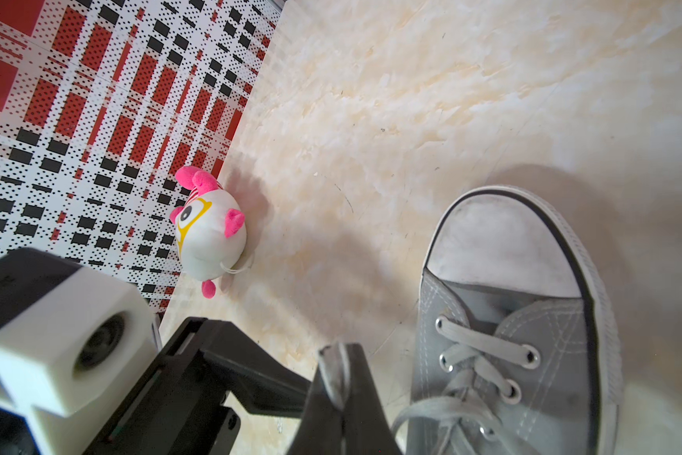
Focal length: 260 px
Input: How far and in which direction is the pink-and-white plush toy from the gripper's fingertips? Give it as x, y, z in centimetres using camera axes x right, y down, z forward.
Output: -17.1, -4.7, 25.3
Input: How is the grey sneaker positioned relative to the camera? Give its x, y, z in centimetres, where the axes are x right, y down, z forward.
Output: 7.8, 6.9, 11.5
